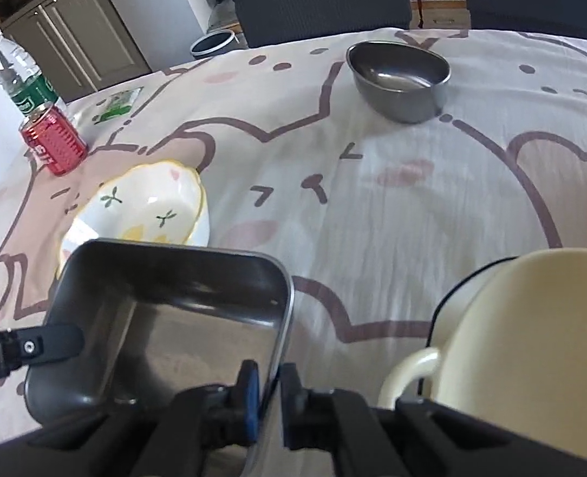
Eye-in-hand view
- Range to point (44, 34)?
- around 1963 mm
- Along the optical axis, what's the offset from point (418, 287) to point (119, 190)?
- around 104 mm
- I'm trying to tell which is farther from the camera, point (541, 221) or point (293, 11).
- point (293, 11)
- What depth would a depth sensor at the camera report for point (344, 31)?
- around 828 mm
- Estimate the distance between the camera and point (396, 104).
- around 343 mm
